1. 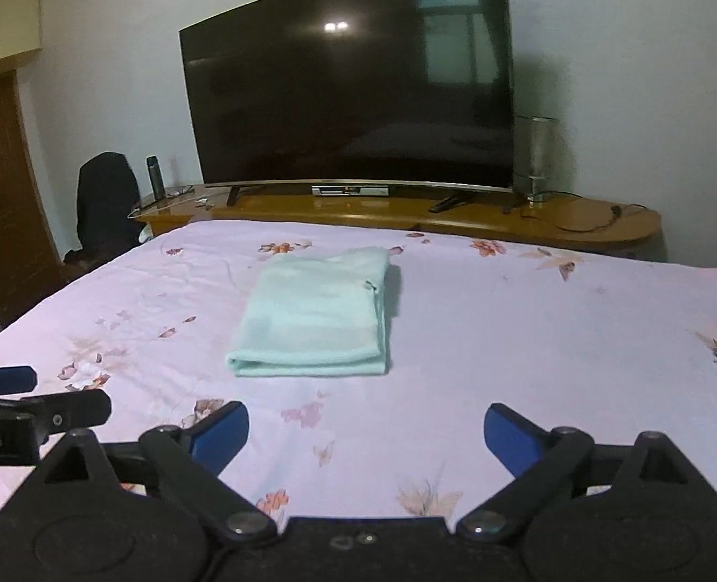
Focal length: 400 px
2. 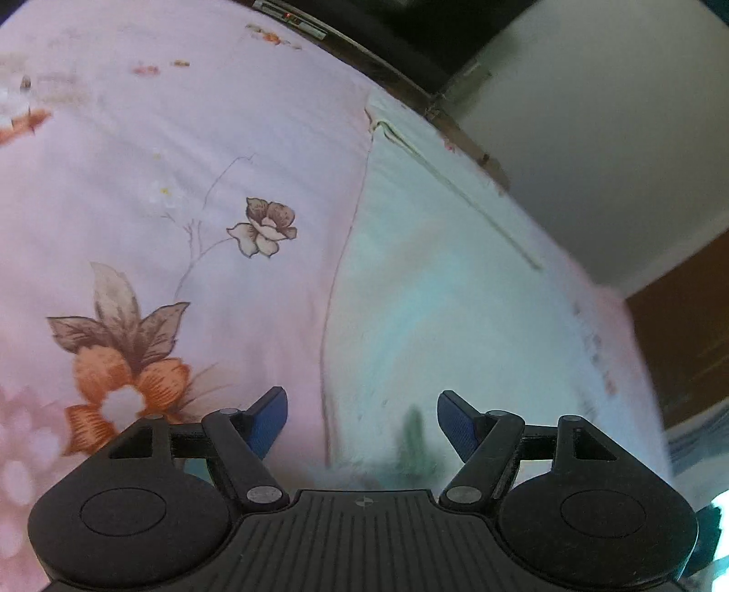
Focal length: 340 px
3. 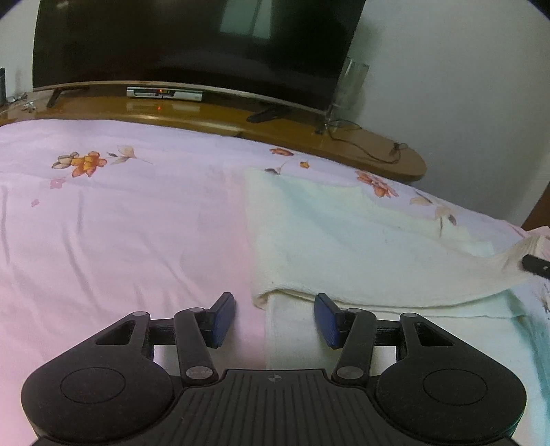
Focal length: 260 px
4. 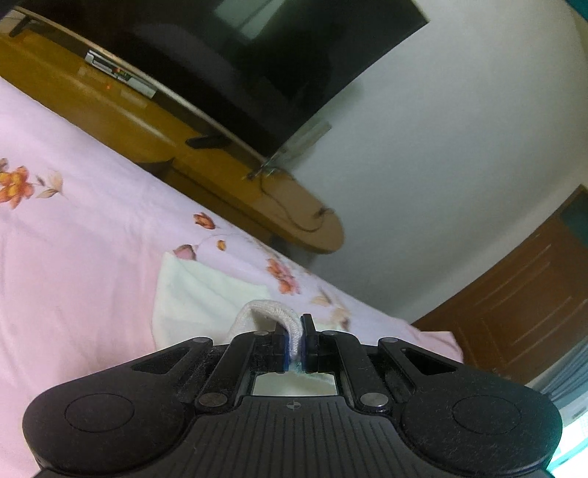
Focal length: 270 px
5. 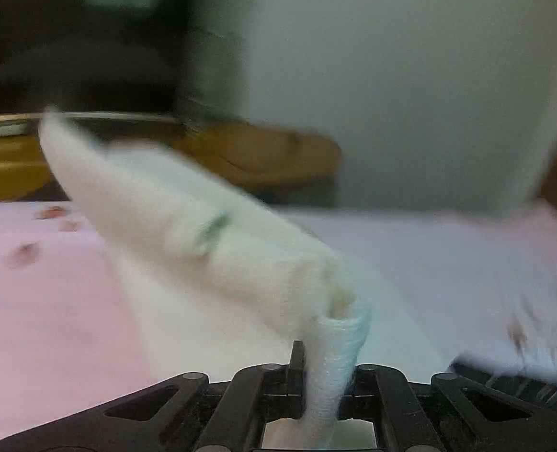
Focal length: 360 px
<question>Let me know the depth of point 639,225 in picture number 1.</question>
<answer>It's 99.7 cm away.</answer>
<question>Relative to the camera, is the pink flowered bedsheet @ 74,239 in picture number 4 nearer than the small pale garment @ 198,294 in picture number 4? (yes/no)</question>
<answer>yes</answer>
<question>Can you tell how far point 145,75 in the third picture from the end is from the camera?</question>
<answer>63.6 cm.</answer>
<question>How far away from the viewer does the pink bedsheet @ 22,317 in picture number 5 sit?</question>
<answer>It's about 23.7 cm away.</answer>
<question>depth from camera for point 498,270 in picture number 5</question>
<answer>Its depth is about 50.6 cm.</answer>
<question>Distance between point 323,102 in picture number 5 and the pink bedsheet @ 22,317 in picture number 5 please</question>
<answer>My estimate is 109.8 cm.</answer>
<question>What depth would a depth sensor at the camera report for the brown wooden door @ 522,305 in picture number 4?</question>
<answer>Somewhere near 138.7 cm.</answer>
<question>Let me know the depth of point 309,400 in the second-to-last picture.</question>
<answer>It's roughly 6.2 cm from the lens.</answer>
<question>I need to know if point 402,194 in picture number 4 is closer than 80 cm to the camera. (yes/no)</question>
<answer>no</answer>
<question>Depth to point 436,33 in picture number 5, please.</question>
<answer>The depth is 107.5 cm.</answer>
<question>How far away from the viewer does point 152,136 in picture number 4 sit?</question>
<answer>Maybe 55.2 cm.</answer>
